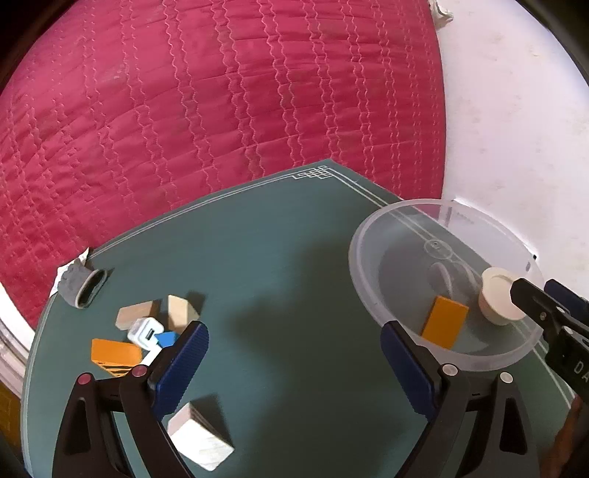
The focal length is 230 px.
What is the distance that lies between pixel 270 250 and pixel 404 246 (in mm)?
165

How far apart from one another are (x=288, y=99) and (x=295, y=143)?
0.357 feet

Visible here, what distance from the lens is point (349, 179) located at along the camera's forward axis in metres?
0.41

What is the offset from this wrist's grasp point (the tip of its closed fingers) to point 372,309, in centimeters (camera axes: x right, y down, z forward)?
(5.8, 0.3, 3.0)

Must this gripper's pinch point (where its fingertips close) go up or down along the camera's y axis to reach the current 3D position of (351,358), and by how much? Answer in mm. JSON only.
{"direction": "down", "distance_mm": 45}

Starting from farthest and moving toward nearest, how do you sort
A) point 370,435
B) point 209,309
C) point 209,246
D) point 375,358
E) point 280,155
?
point 280,155
point 209,246
point 209,309
point 375,358
point 370,435

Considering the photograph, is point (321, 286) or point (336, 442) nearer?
point (336, 442)

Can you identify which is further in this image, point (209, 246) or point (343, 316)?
point (209, 246)

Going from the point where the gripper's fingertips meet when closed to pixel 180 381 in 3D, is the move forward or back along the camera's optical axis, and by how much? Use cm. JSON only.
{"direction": "back", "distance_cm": 5.6}

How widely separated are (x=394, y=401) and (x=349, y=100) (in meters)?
0.59

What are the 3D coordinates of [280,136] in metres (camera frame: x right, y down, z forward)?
(-0.035, -0.272, 0.456)

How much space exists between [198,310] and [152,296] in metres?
0.09

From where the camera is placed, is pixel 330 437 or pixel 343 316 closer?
pixel 330 437

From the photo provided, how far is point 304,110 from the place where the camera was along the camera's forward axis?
43.4 cm

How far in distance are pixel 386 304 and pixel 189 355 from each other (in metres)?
0.17

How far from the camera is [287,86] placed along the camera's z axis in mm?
388

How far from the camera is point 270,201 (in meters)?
0.39

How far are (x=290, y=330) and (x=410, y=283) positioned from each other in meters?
0.13

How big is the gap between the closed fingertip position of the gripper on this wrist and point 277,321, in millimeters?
80

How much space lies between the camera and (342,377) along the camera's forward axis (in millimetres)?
155

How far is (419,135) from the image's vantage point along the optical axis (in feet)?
1.82

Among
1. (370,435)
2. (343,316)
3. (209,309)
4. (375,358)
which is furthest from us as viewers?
(209,309)

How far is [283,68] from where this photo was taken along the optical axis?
0.36 meters

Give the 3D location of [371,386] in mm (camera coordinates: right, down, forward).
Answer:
(57, 96, 144)

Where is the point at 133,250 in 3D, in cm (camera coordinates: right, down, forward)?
(-30.7, -1.5, 35.1)

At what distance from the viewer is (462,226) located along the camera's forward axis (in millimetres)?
243

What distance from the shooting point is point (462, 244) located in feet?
0.76
